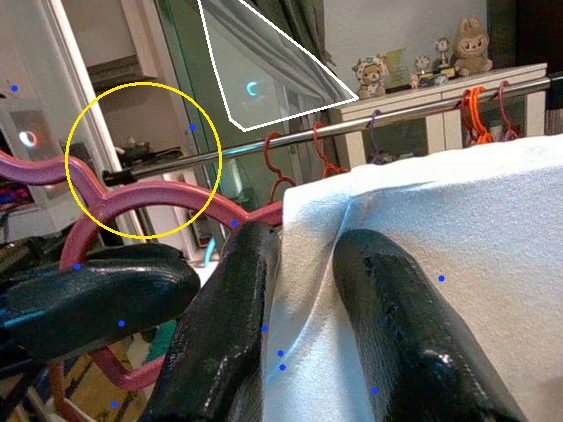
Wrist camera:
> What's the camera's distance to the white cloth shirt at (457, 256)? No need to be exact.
0.10m
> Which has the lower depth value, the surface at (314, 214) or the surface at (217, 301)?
the surface at (217, 301)
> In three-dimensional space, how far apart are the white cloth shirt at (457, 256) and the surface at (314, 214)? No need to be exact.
0.04m
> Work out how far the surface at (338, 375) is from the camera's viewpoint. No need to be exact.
0.10m
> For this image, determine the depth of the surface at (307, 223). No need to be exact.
0.10m
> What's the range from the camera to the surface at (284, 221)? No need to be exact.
0.10m
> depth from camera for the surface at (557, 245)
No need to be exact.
0.10m
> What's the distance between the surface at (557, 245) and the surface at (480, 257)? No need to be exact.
0.02m
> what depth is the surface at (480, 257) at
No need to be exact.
0.10m
